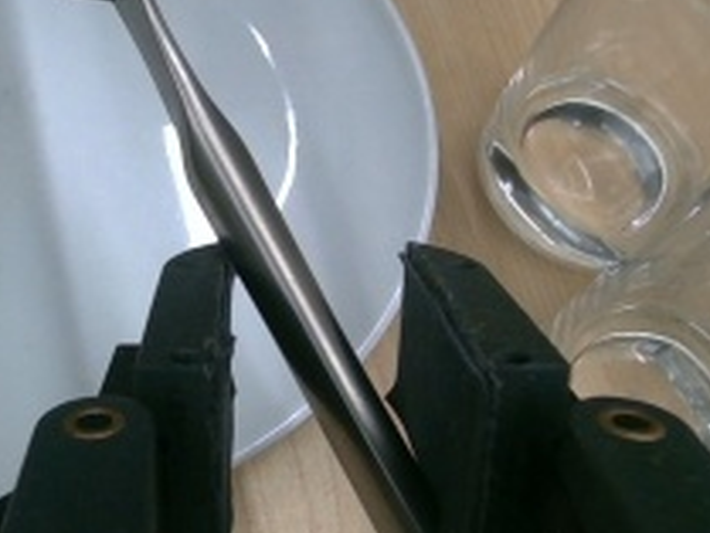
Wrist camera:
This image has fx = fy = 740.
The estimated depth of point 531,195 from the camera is 206 mm.
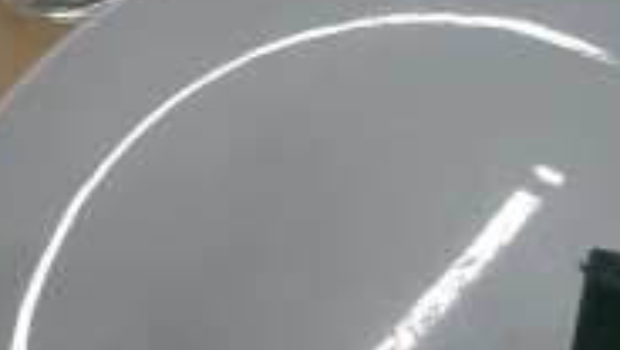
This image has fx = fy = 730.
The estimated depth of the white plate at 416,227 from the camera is 144 mm.
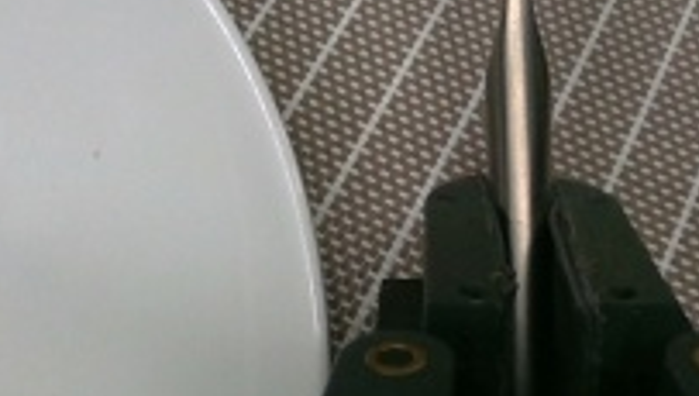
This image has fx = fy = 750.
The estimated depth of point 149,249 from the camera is 107 mm.
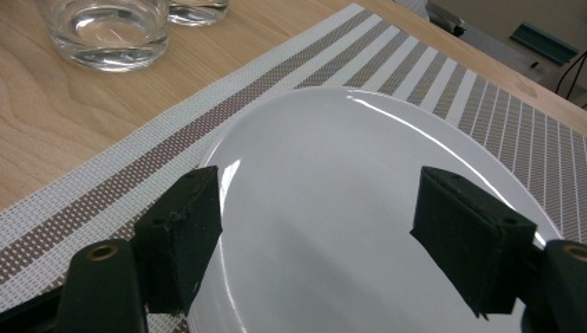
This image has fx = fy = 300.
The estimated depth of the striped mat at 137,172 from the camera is 141 mm.
